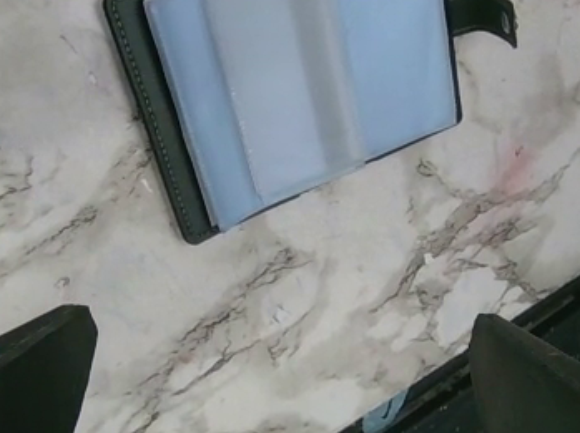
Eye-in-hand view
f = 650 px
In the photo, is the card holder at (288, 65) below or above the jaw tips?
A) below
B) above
B
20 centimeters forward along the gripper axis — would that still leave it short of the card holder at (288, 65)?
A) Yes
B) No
B
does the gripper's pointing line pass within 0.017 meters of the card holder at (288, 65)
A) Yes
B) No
B
